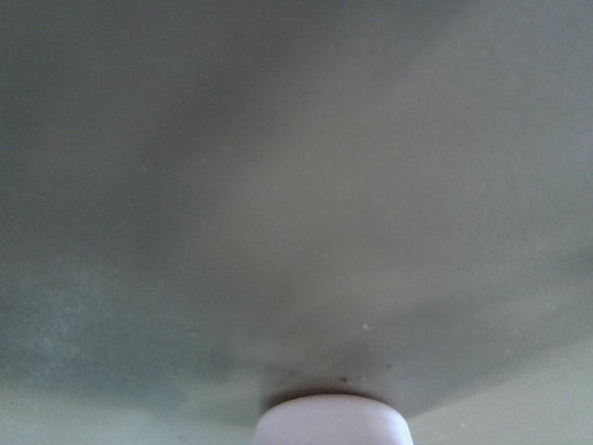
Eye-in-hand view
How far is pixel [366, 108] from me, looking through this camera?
It's 0.068 metres away.
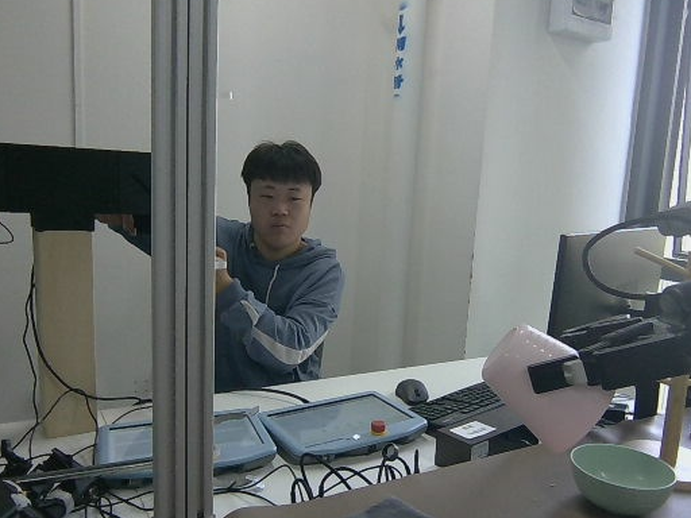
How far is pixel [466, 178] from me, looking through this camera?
It's 2.463 metres away.
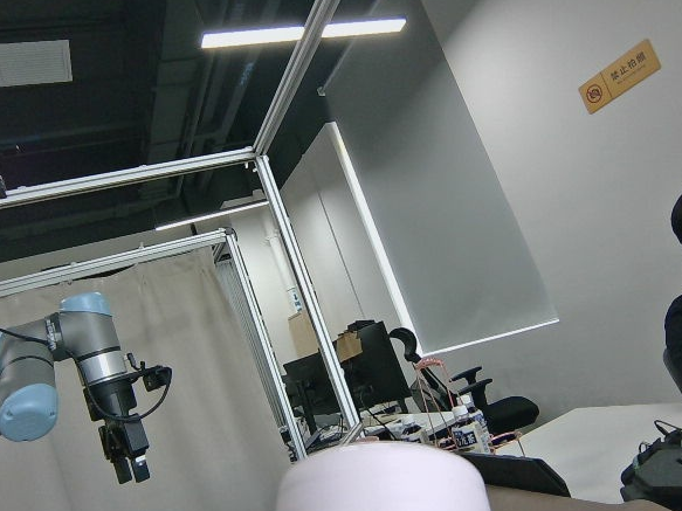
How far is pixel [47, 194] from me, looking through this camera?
It's 1.308 metres away.
